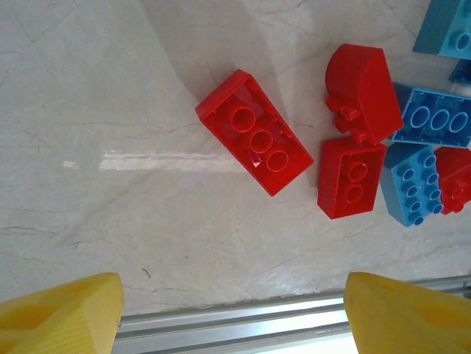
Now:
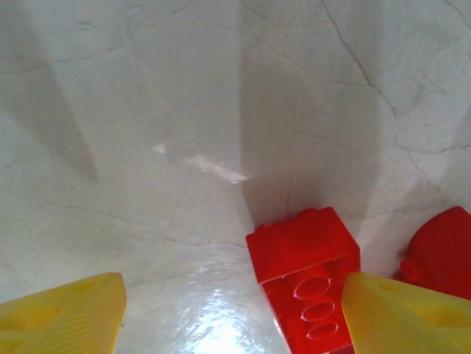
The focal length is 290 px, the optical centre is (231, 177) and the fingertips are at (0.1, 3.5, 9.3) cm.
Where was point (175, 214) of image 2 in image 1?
[147, 111]
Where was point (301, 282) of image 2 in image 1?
[232, 116]
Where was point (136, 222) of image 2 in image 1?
[126, 124]
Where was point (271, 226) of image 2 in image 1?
[208, 97]
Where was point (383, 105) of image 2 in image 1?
out of view
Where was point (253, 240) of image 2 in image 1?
[198, 107]
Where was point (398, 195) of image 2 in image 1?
[290, 49]
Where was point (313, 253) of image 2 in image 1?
[227, 91]
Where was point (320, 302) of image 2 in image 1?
[256, 131]
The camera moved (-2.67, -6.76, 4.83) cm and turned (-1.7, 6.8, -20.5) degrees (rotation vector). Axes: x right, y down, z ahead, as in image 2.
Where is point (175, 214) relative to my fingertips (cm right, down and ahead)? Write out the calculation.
Same point in image 1: (147, 111)
Lens distortion: small
Without the rotation = (147, 111) rotated by (1.7, -6.8, 20.5) degrees = (140, 67)
Disparity in y = 67 − 214 = -147 px
Pixels from centre = 67 − 177 = -110 px
Depth = (focal length × move down − pixels from centre × move ahead) / disparity = (290 × (-6.76) − (-110) × 4.83) / (-147) = (-1960.4 − (-531.3)) / (-147) = -1429.1 / (-147) = 9.7 cm
Right of the camera = (x − centre x) × depth / focal length = (175 − 231) × 9.7 / 290 = -1.9 cm
Down from the camera = (y − centre y) × depth / focal length = (214 − 177) × 9.7 / 290 = 1.2 cm
Offset = (right, down, depth) − fingertips = (-1.9, 1.2, 9.7) − (0.1, 3.5, 9.3) = (-2.0, -2.3, 0.4) cm
Between the fingers? no
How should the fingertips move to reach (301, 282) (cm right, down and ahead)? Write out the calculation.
Same point in image 1: (232, 116)
Lens distortion: small
Without the rotation = (232, 116) rotated by (1.7, -6.8, 20.5) degrees = (221, 105)
Disparity in y = 105 − 282 = -177 px
Pixels from centre = 105 − 177 = -72 px
Depth = (focal length × move down − pixels from centre × move ahead) / disparity = (290 × (-6.76) − (-72) × 4.83) / (-177) = (-1960.4 − (-347.76)) / (-177) = -1612.64 / (-177) = 9.1 cm
Right of the camera = (x − centre x) × depth / focal length = (301 − 231) × 9.1 / 290 = 2.2 cm
Down from the camera = (y − centre y) × depth / focal length = (282 − 177) × 9.1 / 290 = 3.3 cm
Offset = (right, down, depth) − fingertips = (2.2, 3.3, 9.1) − (0.1, 3.5, 9.3) = (2.1, -0.2, -0.2) cm
Between the fingers? maybe
